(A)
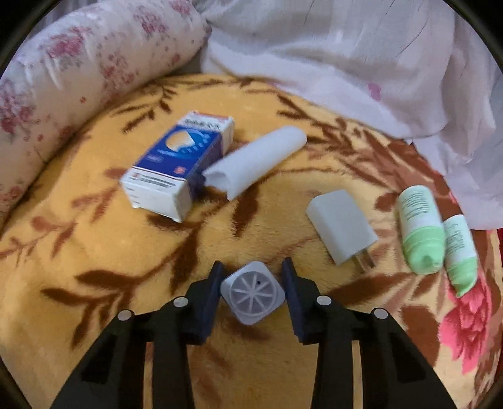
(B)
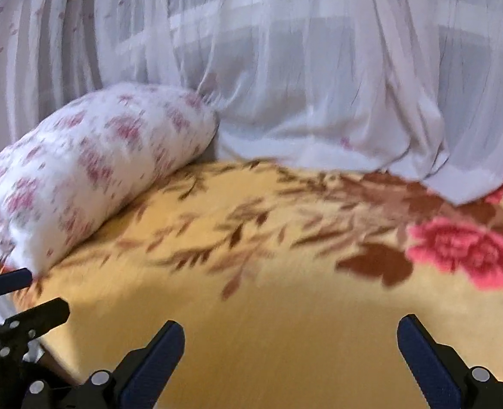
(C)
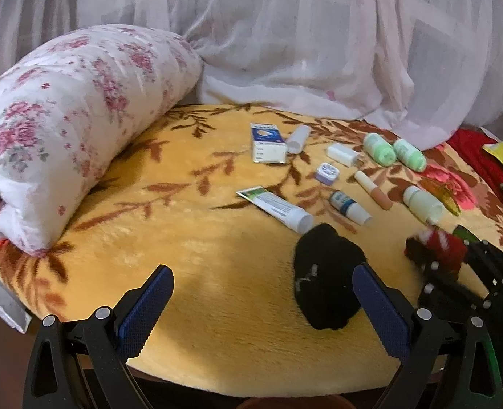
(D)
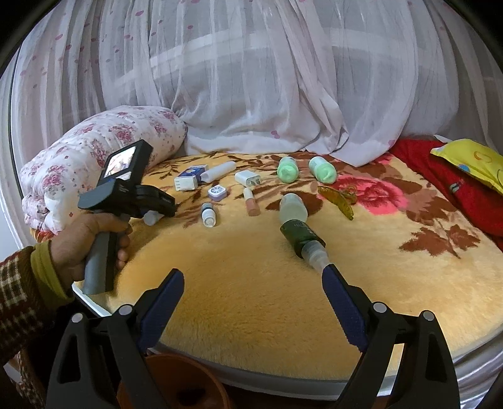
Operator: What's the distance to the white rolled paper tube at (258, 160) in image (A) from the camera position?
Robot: Roughly 6.0 in
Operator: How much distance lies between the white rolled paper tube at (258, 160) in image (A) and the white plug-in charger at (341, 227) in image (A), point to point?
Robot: Roughly 3.2 in
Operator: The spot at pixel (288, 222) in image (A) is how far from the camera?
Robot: Roughly 5.9 in
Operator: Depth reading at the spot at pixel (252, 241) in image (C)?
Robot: Roughly 8.2 in
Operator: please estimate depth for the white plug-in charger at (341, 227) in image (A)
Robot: Roughly 5.1 in
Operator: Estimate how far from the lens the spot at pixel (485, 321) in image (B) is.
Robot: Roughly 6.8 in
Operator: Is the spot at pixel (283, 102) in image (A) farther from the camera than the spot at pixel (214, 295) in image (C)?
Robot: Yes
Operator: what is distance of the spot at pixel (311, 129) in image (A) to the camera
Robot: Roughly 9.3 in
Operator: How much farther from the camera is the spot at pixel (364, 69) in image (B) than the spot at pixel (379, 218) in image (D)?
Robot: 8.0 in
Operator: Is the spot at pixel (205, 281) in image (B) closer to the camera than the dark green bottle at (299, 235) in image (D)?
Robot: No
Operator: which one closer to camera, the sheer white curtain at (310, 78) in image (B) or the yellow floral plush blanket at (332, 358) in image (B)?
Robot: The yellow floral plush blanket
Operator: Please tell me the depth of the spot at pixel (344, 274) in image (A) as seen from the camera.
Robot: Roughly 5.1 in
